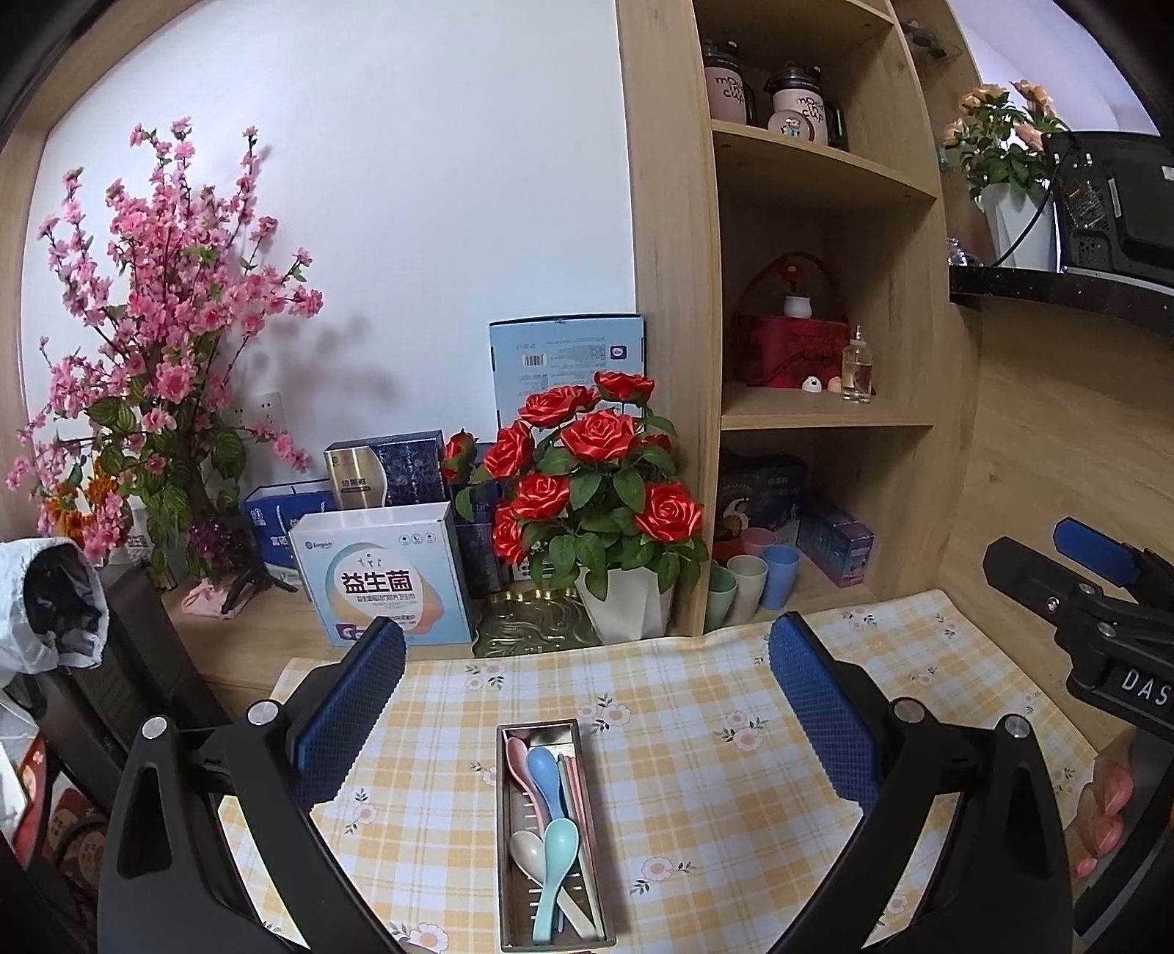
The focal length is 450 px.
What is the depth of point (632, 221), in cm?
76.6
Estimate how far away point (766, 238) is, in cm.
77.4
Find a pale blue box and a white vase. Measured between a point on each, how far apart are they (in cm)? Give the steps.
Pale blue box: pixel (381, 561), depth ≈ 64.9 cm
White vase: pixel (633, 610), depth ≈ 63.6 cm
Difference in the image plane ≈ 39.3 cm
Depth difference = 64.9 - 63.6 = 1.3 cm
Total distance = √(difference in the image plane² + depth difference²) = √(39.3² + 1.3²) = 39.3 cm
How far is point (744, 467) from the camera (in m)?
0.828
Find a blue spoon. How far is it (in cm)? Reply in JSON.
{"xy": [544, 770], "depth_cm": 44.6}
